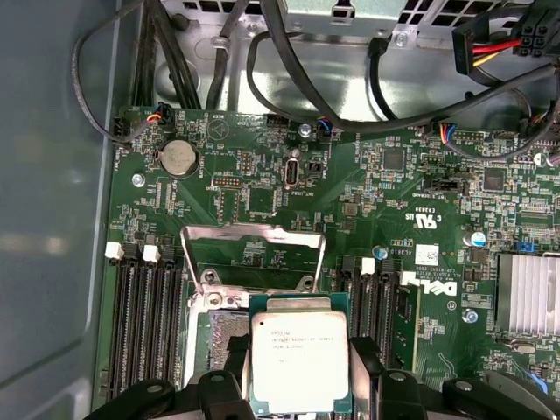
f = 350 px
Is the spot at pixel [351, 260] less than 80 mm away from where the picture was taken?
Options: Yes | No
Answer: No
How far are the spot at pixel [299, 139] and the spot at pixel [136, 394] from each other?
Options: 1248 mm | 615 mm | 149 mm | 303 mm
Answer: 149 mm
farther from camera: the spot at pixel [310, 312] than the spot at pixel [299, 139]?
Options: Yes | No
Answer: No
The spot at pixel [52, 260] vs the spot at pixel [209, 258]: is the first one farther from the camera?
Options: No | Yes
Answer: No
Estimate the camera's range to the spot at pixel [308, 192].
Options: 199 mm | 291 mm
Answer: 199 mm
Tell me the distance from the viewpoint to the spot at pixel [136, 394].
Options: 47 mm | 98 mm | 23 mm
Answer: 98 mm
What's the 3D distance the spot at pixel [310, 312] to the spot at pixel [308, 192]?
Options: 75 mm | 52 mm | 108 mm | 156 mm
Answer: 75 mm
